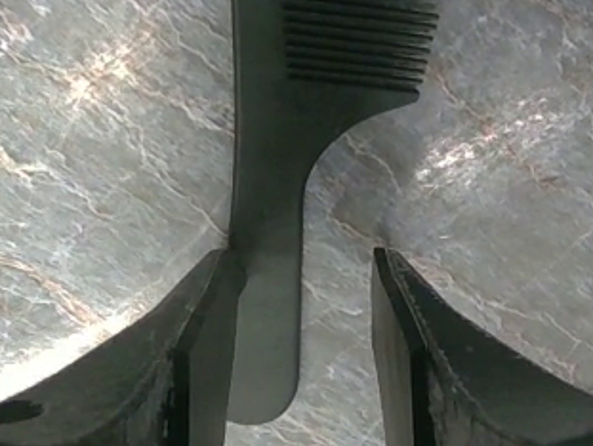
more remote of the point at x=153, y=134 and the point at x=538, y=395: point at x=153, y=134
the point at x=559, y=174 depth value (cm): 14.2
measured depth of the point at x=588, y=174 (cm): 14.2
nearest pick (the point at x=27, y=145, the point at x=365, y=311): point at x=27, y=145
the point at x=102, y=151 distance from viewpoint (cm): 14.0
